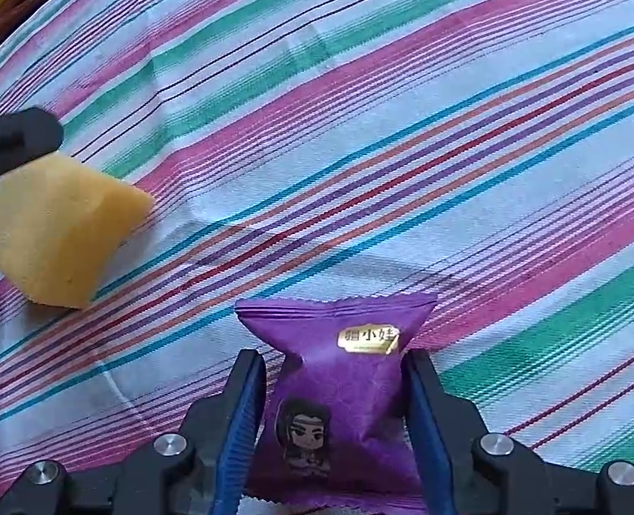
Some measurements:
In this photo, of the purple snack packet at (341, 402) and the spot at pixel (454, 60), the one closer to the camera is the purple snack packet at (341, 402).
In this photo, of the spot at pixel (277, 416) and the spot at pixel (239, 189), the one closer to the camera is the spot at pixel (277, 416).
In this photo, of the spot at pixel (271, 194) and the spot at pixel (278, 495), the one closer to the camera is the spot at pixel (278, 495).
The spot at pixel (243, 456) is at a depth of 3.4 inches.
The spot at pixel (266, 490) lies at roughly 4.1 inches from the camera.
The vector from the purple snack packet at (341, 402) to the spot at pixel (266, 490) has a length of 1.3 inches.
